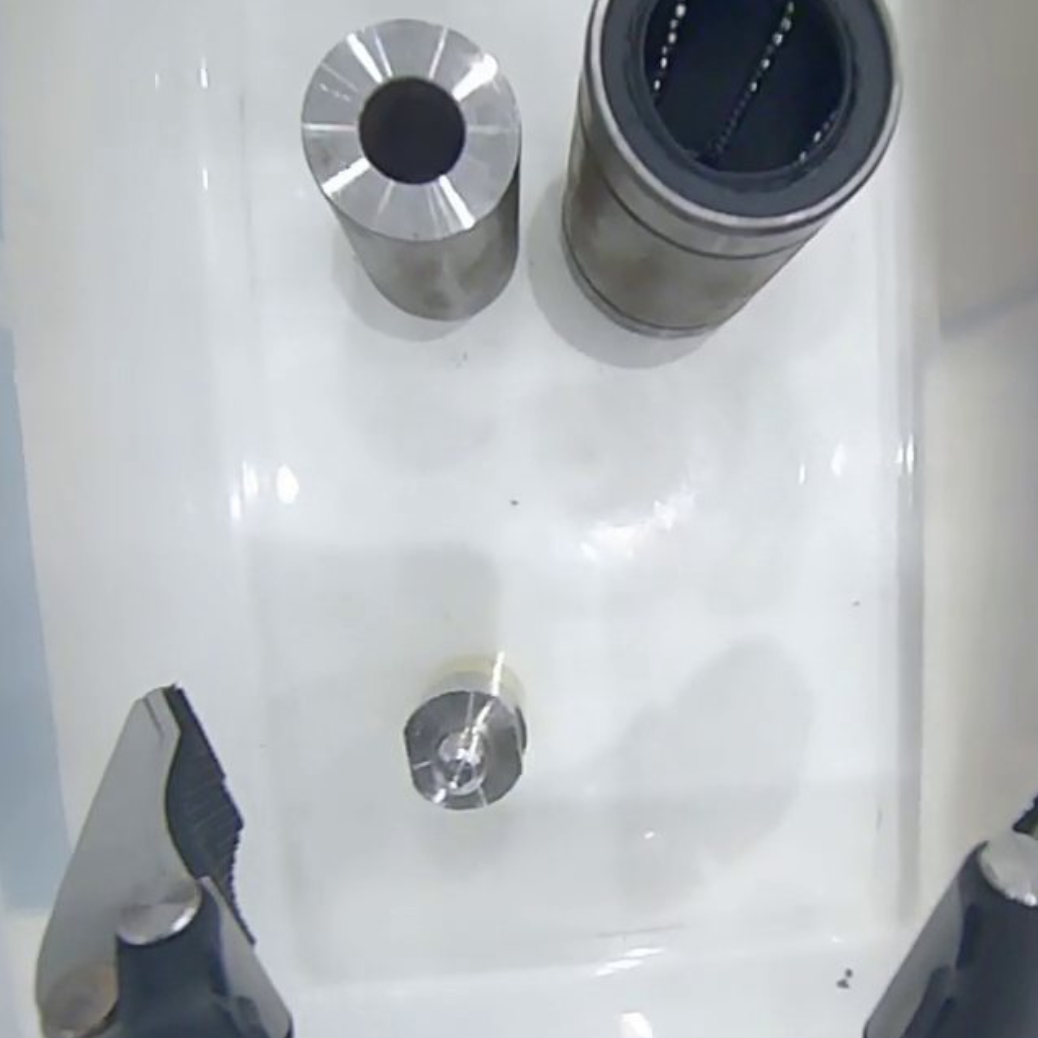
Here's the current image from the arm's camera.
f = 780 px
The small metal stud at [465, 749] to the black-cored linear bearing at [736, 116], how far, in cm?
13.6 centimetres
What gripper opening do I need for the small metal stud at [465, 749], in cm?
2.3 centimetres
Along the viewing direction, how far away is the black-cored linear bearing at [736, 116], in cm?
15.2 centimetres
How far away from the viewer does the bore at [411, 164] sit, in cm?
14.1 centimetres
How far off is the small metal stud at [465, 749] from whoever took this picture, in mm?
148 millimetres
